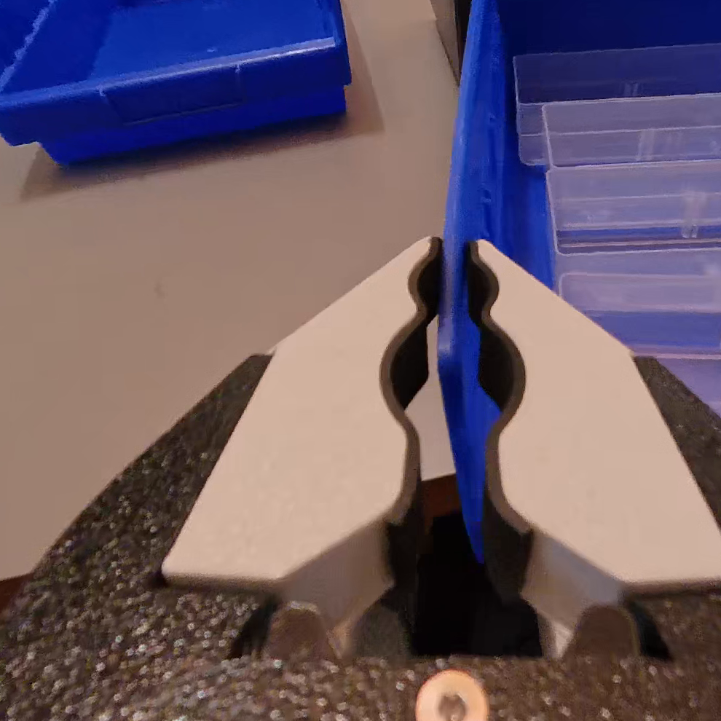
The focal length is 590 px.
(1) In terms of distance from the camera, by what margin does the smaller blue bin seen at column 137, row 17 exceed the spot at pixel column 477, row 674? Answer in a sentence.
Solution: The range offset of the smaller blue bin seen at column 137, row 17 beyond the spot at pixel column 477, row 674 is 19 inches.
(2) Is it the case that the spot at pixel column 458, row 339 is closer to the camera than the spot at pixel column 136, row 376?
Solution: yes
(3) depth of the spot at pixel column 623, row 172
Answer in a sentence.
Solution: The camera sees the spot at pixel column 623, row 172 at a depth of 10 inches.
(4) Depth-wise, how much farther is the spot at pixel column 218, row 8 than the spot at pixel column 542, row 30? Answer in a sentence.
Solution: Relative to the camera, the spot at pixel column 218, row 8 is deeper than the spot at pixel column 542, row 30 by 9 inches.
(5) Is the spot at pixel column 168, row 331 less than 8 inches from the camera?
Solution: no
